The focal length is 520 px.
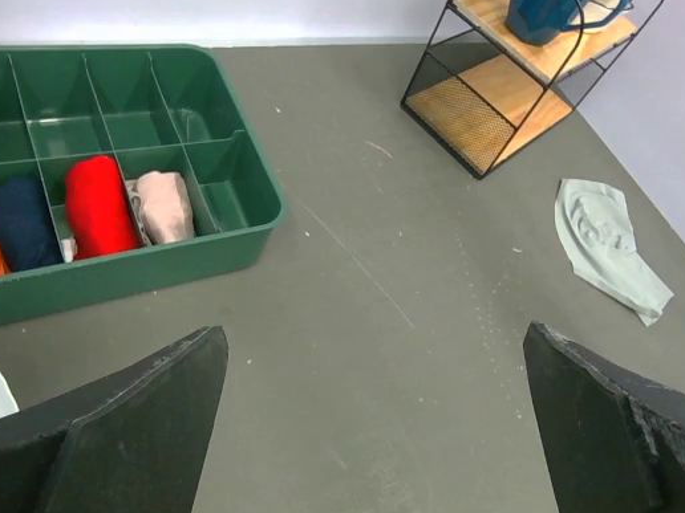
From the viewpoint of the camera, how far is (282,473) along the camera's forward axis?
1.398 ft

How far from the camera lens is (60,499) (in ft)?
0.241

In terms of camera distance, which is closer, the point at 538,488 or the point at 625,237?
the point at 538,488

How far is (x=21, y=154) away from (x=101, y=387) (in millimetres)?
498

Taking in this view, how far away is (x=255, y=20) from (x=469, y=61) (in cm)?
31.5

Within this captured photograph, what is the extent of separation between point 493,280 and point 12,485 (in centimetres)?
59.1

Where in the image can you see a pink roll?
(166,204)

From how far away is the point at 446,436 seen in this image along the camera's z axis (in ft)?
1.597

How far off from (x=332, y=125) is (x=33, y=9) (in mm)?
356

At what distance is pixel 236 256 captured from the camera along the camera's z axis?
48.3 cm

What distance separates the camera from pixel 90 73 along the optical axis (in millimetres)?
525

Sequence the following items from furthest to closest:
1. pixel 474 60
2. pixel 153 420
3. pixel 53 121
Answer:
pixel 474 60 > pixel 53 121 > pixel 153 420

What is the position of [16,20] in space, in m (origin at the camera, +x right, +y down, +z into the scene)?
(-0.363, -0.263, 0.600)

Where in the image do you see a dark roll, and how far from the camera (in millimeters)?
(20, 218), 409 millimeters

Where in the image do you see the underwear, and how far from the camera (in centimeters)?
[608, 247], 70.3 centimeters

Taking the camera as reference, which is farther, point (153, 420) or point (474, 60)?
point (474, 60)

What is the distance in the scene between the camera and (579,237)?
27.55 inches

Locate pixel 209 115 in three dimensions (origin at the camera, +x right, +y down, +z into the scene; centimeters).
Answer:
(-14.5, -15.3, 57.5)

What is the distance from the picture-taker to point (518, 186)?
0.722m

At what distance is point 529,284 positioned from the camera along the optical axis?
24.68 inches

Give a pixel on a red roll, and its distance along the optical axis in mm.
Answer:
(100, 204), 432 mm
